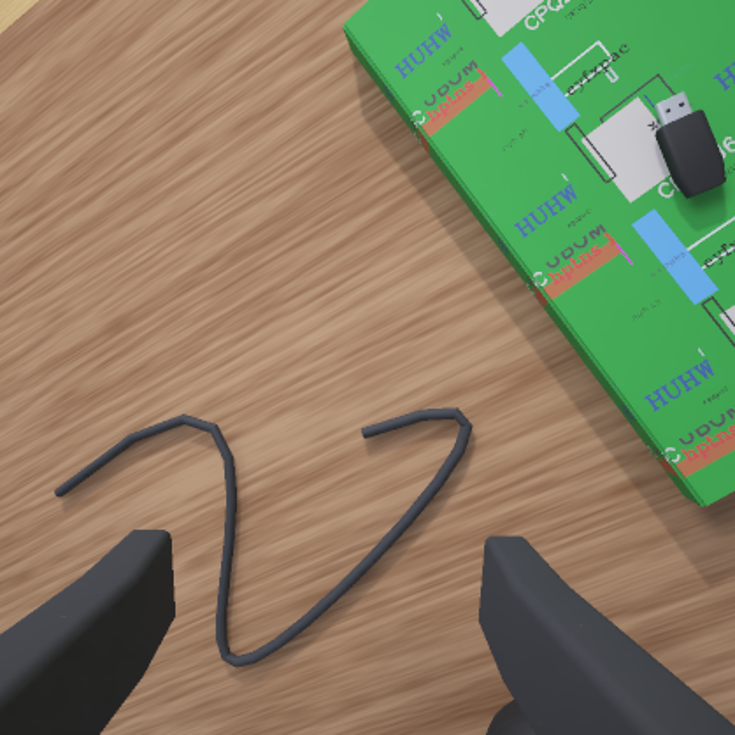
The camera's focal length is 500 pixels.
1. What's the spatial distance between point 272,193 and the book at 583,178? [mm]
approx. 109 mm
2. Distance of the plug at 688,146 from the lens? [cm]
approx. 14.9 cm
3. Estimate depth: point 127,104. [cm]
approx. 20.7 cm
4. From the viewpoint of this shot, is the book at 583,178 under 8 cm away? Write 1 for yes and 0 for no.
0
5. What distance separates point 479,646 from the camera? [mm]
approx. 177 mm
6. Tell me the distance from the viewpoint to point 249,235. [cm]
approx. 19.6 cm
